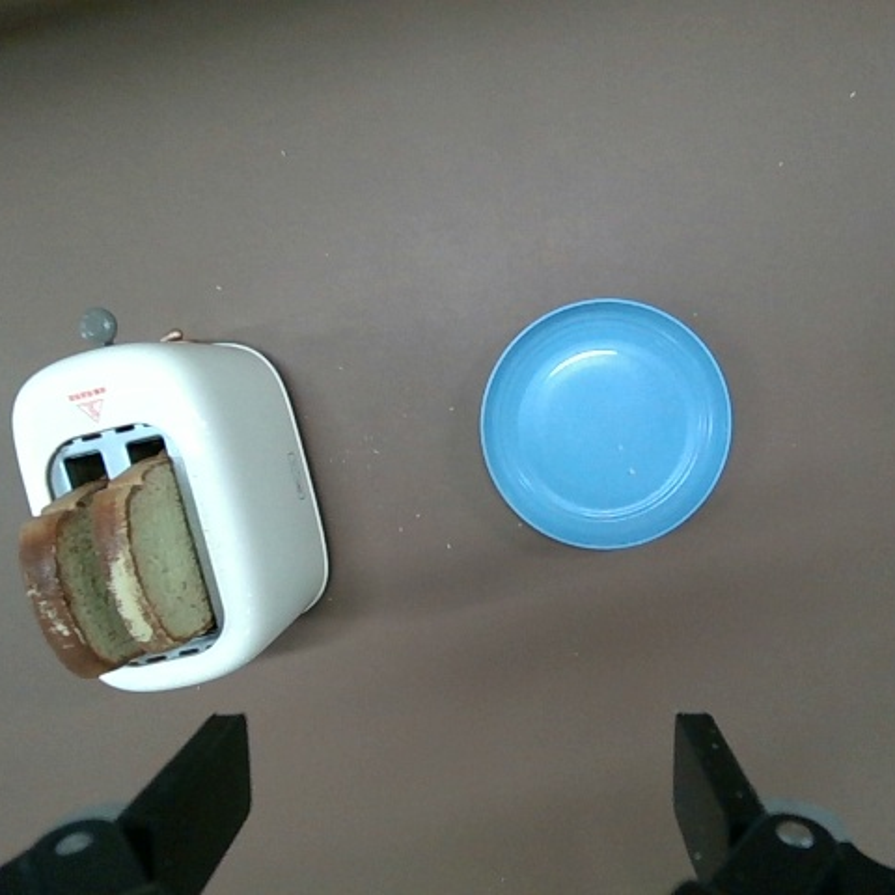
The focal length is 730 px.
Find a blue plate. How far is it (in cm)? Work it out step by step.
Position in the image: (605, 401)
Edge pixels: (605, 299), (605, 549)
Apparent size = 549 - 299 = 250 px
Actual size ~ 20.0 cm
Depth = focal length * actual size / apparent size = 730 * 20.0 / 250 = 58.4 cm
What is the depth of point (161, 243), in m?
0.589
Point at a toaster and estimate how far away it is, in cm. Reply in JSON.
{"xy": [207, 401], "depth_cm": 45.6}
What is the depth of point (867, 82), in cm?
56.1
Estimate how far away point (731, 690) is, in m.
0.619
